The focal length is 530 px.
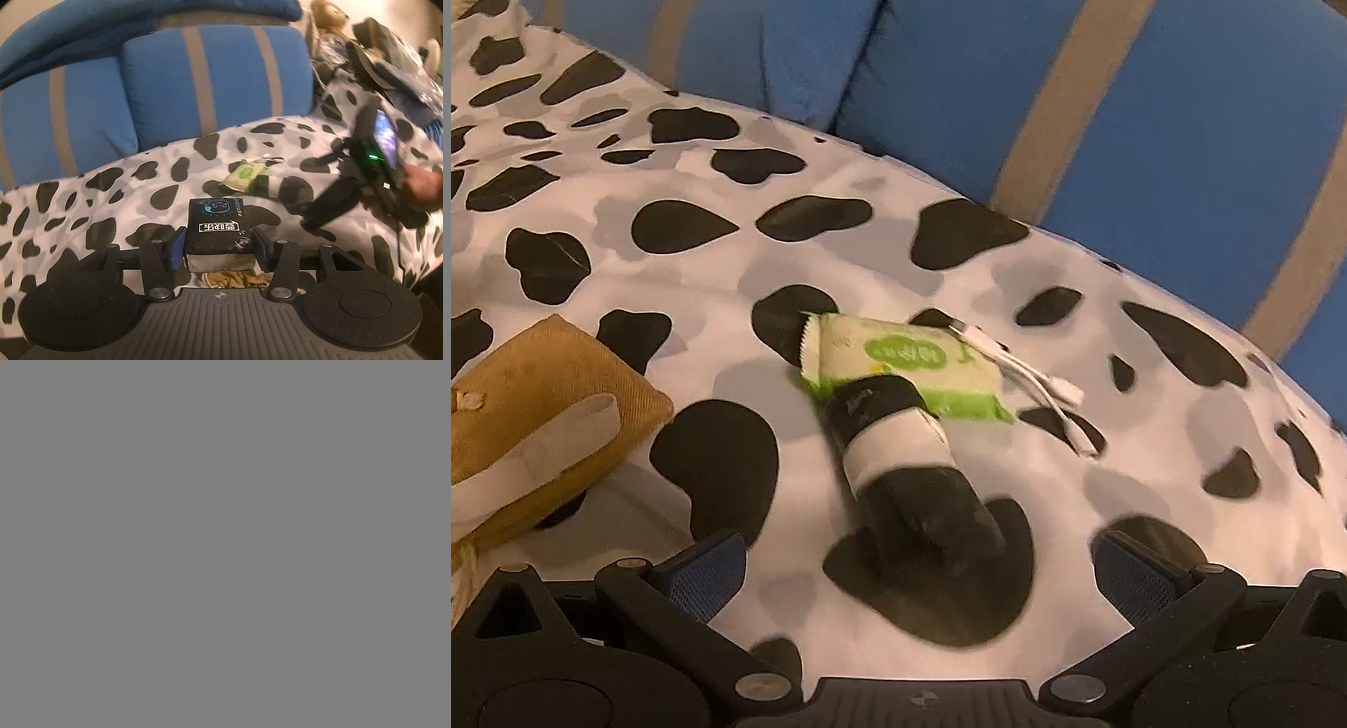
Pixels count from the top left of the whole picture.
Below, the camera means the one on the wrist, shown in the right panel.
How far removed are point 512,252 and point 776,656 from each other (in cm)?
28.0

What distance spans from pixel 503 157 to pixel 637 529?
39.5cm

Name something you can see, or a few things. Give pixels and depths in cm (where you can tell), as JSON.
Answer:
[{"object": "mustard drawstring pouch", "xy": [523, 424]}, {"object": "white cable", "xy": [1029, 381]}, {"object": "rolled black-and-white sock", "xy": [909, 460], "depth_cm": 20.0}, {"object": "green tissue pack", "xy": [900, 365]}]

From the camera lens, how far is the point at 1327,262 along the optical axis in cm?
30.3

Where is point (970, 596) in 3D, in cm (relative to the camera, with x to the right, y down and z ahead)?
(2.7, 8.9, 19.1)

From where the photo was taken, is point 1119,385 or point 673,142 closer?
point 1119,385

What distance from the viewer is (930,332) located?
28.6 centimetres

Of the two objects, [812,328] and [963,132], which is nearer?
[812,328]

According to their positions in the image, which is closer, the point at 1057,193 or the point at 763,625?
the point at 763,625

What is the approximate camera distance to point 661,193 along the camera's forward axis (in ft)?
1.062

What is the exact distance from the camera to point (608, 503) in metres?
0.181

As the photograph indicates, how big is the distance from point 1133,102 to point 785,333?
29.3cm

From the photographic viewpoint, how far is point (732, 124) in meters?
0.441

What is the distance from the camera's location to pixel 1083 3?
1.057 feet

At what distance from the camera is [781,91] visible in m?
0.433

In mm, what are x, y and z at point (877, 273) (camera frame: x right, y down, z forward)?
(-14, -58, 340)

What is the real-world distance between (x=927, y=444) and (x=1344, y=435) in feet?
1.284

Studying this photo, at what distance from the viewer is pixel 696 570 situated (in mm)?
97
